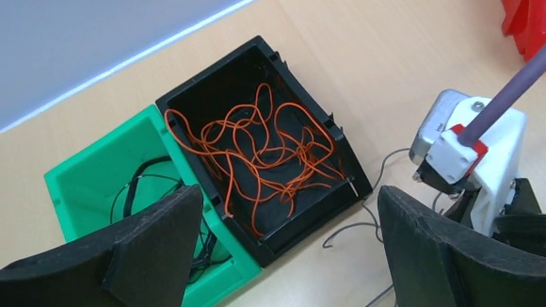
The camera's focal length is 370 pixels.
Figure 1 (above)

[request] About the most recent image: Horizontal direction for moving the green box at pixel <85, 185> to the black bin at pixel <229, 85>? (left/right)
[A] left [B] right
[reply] B
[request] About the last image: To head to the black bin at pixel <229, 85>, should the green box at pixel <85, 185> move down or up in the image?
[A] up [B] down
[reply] A
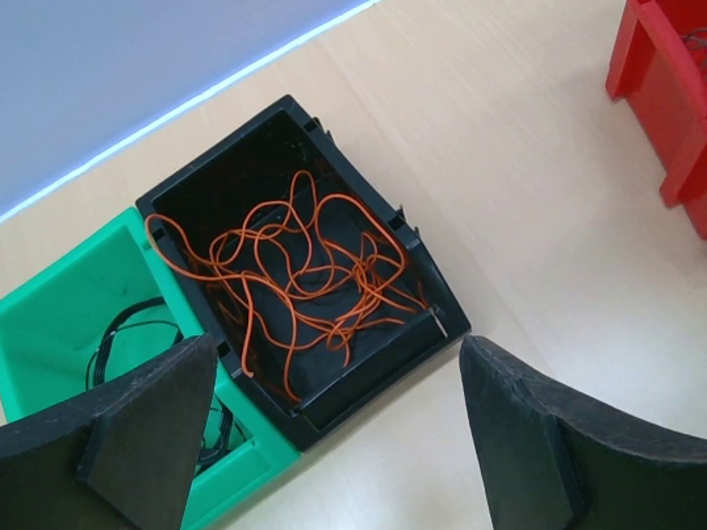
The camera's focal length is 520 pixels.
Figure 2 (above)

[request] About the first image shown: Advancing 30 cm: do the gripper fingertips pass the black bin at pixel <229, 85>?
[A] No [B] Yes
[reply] B
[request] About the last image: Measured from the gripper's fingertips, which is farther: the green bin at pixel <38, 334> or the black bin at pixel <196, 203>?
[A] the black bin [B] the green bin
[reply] B
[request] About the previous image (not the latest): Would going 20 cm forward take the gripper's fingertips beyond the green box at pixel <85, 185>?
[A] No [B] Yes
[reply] B
